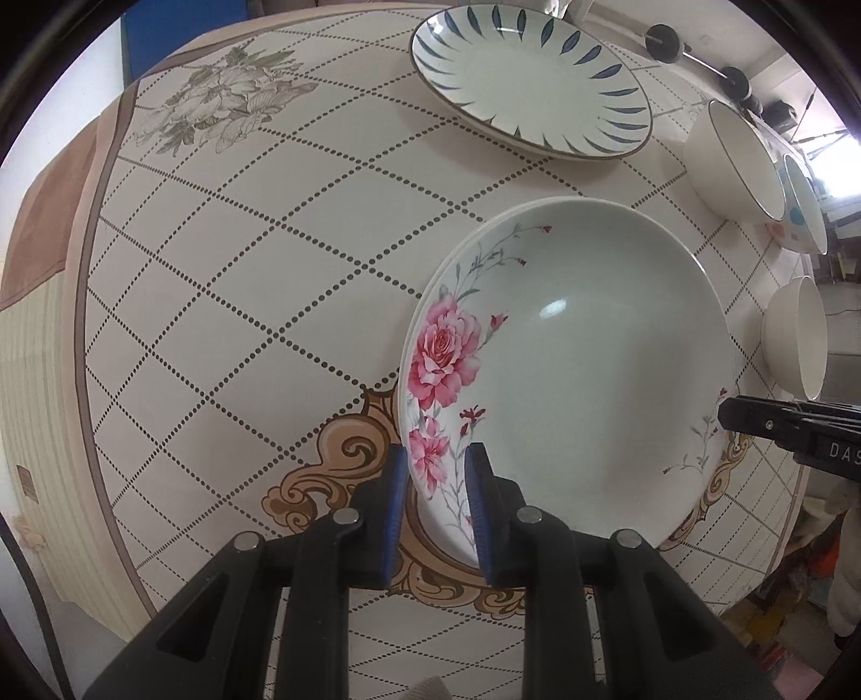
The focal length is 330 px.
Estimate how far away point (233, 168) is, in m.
0.16
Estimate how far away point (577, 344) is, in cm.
16.0
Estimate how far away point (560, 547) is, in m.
0.06
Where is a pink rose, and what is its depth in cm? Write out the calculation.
Location: (444, 365)
Endpoints: (435, 401), (460, 309)
Size in the image = sqrt((460 - 435)^2 + (401 - 309)^2) = 95 px
Real size: about 4.1 cm
Distance = focal length * real size / size in the image = 330 * 4.1 / 95 = 14.2 cm
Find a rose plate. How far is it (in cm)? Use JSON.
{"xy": [569, 341], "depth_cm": 16.0}
